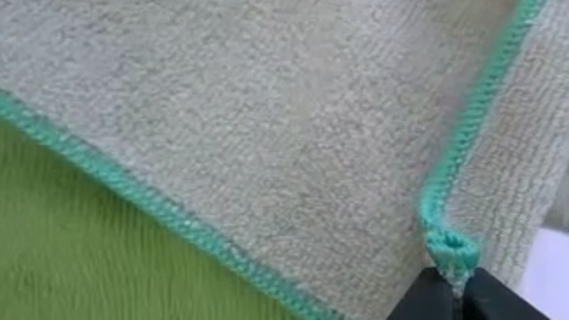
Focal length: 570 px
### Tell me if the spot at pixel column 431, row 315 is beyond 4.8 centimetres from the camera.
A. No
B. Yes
B.

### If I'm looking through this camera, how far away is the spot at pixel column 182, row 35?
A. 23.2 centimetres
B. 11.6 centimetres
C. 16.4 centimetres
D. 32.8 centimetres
C.

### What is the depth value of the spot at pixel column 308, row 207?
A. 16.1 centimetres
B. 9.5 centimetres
A.

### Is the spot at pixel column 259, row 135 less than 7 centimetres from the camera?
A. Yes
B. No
B.

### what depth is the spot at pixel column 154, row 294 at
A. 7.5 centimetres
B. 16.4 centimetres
B.

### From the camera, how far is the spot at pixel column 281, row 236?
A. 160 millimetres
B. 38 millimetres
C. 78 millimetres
A.

